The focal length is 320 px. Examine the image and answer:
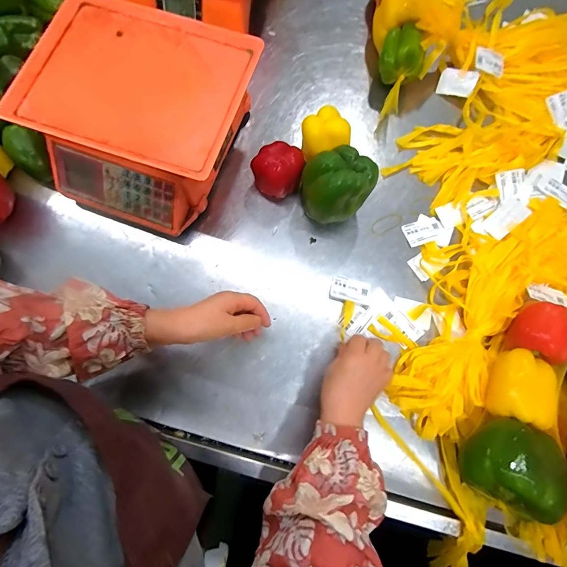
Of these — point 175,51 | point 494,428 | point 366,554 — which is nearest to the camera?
point 366,554

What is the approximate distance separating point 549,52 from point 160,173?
697 millimetres

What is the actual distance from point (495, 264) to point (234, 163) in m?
0.452

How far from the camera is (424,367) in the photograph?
0.466 m

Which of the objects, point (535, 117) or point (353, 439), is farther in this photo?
point (535, 117)

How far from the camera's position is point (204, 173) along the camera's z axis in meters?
0.420

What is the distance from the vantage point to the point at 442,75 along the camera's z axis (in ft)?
1.924

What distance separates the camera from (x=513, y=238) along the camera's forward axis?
0.507 metres

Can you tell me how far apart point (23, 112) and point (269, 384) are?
0.503 meters

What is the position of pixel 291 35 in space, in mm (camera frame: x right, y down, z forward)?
(14, -469, 614)

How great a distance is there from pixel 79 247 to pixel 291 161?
0.363 metres

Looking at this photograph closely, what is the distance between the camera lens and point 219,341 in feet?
1.635

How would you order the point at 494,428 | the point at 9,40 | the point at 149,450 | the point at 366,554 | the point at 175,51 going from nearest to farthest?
the point at 149,450 < the point at 366,554 < the point at 494,428 < the point at 175,51 < the point at 9,40

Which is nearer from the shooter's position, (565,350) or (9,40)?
(565,350)

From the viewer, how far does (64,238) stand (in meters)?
0.524

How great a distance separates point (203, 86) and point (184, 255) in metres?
0.244

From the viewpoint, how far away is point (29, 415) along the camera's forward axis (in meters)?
0.228

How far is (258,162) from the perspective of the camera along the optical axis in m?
0.493

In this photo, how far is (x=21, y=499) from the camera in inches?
6.62

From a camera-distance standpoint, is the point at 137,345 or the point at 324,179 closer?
the point at 137,345

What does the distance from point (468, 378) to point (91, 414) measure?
452 millimetres

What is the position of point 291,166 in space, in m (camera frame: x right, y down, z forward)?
(0.012, -0.175, 0.486)

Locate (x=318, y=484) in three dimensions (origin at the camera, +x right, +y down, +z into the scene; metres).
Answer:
(0.039, 0.222, 0.359)
